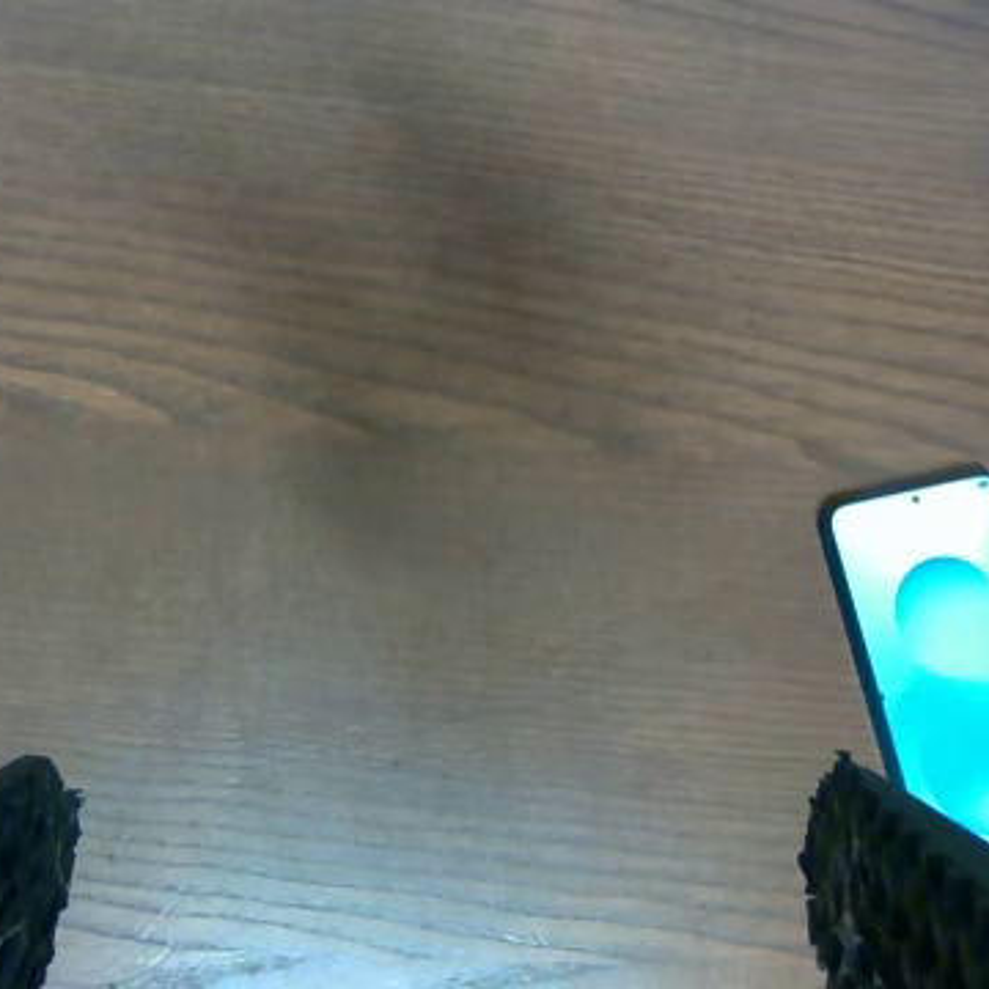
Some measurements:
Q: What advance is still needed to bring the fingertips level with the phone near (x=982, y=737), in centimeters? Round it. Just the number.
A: 18
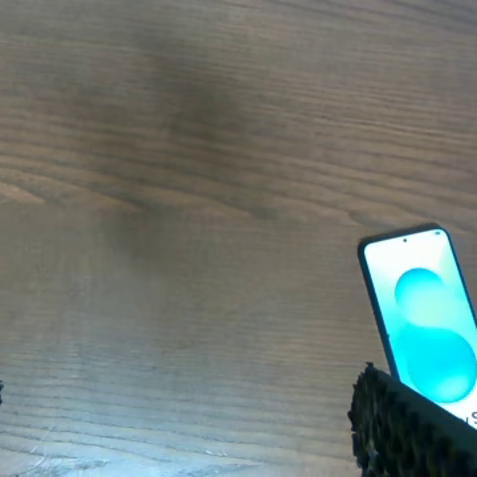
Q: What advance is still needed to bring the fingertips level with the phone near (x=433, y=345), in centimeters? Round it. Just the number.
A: 18
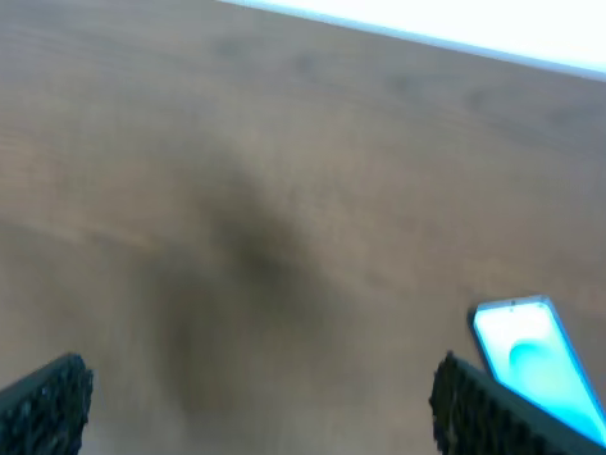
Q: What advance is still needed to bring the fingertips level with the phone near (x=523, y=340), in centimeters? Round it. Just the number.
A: 18
